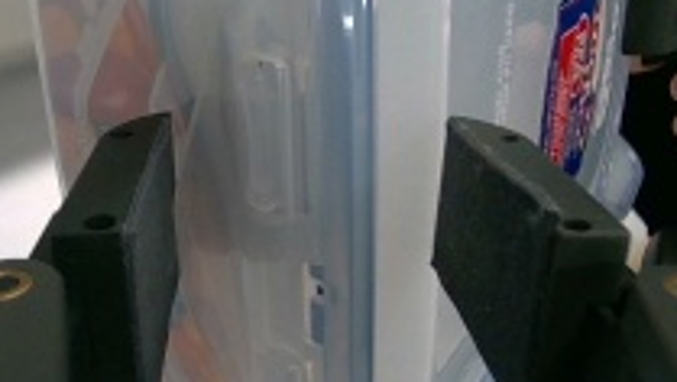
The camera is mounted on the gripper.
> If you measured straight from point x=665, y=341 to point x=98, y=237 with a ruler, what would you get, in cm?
5.9
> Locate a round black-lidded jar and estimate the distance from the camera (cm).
Not in frame
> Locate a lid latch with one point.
x=263, y=144
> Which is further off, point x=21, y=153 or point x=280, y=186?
point x=21, y=153
